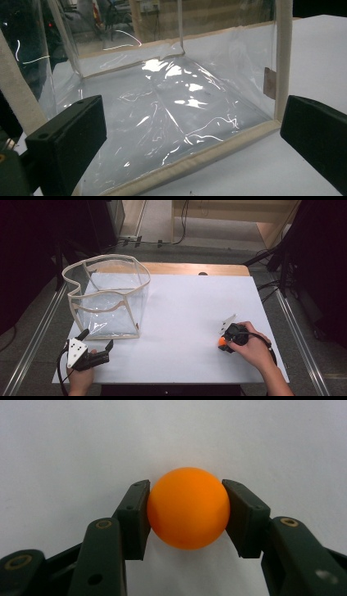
- Where along the depth axis is the orange ball at (188, 514), counting from the camera? Use mm.
= 79
- From this vantage point, how far off is pixel (335, 548)? Use mm.
= 116
- I'm checking: pixel (57, 449) further than 200 millimetres from the camera?
= No
- How much distance separates the camera from pixel (224, 521)? Use mm.
= 85
- Range to pixel (251, 440)? Use mm.
= 110
- Which one is closer up, pixel (131, 440) or pixel (277, 549)?
= pixel (277, 549)
- Give me the depth of pixel (231, 553). Use mm.
= 114
